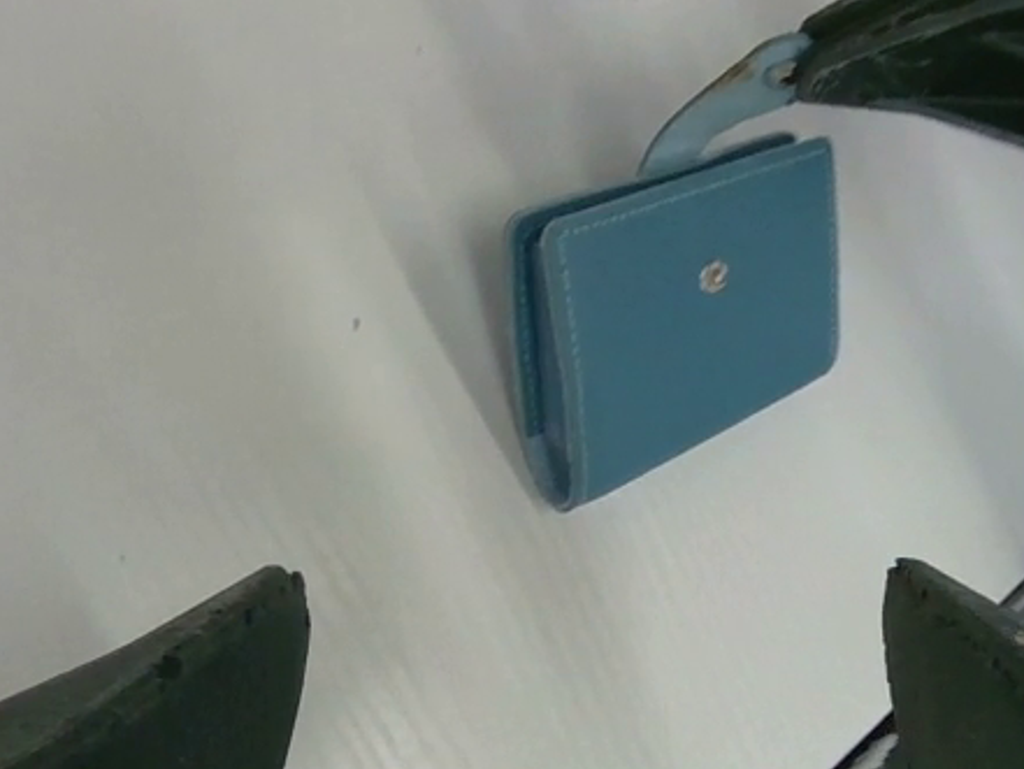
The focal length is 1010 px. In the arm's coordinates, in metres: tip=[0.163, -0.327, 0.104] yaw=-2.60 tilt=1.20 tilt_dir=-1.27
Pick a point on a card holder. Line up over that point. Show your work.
Card holder: pixel (674, 268)
Spot straight below the gripper: (370, 635)
Offset right in the image ≈ 0.059 m
Offset up in the image ≈ 0.090 m
Image right, in the arm's axes = (cos(yaw), sin(yaw)) = (cos(-2.60), sin(-2.60)) = (-0.857, -0.516)
Image up, in the arm's axes = (-sin(yaw), cos(yaw)) = (0.516, -0.857)
Move = offset right × image right + offset up × image up = 0.059 × (-0.857, -0.516) + 0.090 × (0.516, -0.857) = (-0.004, -0.108) m
Target = tip + move = (0.163, -0.327) + (-0.004, -0.108) = (0.159, -0.435) m
Distance to move = √((-0.004)² + (-0.108)²) = 0.108 m
Lined up already (within 0.02 m)? 0.108 ≥ 0.02, so no
